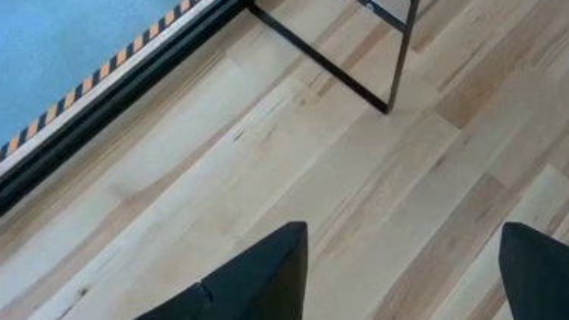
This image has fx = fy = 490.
The camera sees the spot at pixel [350, 289] at a depth of 443 millimeters.
The camera sees the spot at pixel [311, 222] at a depth of 470 millimeters.
The camera sees the spot at pixel [553, 70] at a depth of 499 millimeters.
The camera sees the spot at pixel [409, 144] at a depth of 487 millimeters.
